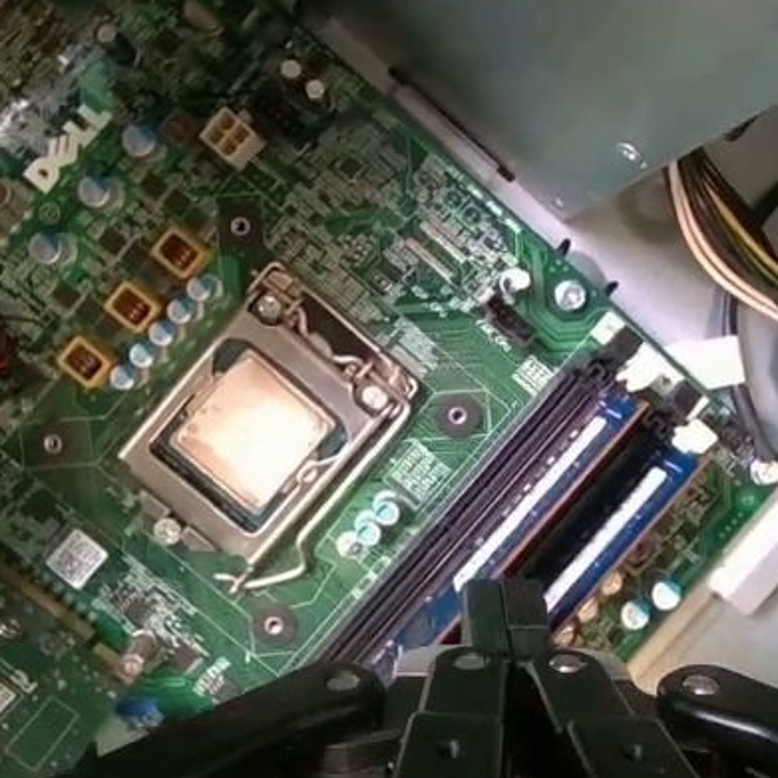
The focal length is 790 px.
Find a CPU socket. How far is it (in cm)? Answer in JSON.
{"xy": [251, 448], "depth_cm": 20.2}
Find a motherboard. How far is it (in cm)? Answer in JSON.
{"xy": [194, 375], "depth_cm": 20.1}
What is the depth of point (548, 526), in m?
0.190
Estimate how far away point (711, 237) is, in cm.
20.3
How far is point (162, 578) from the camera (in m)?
0.209
